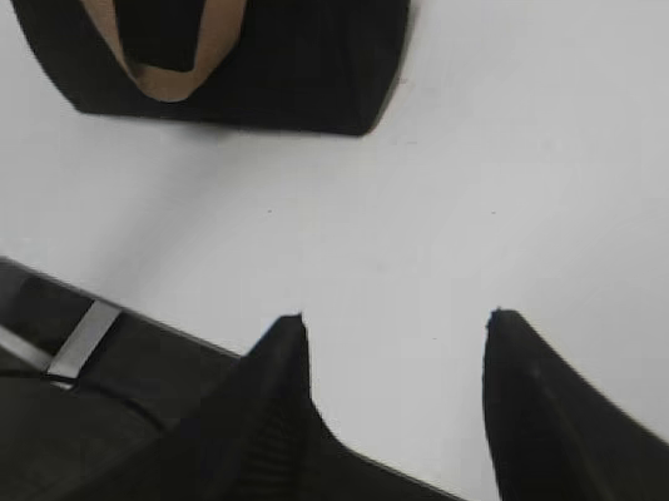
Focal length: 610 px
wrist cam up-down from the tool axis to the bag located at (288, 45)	up 0.9in
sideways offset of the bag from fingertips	left 2.4in
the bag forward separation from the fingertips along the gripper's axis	11.7in
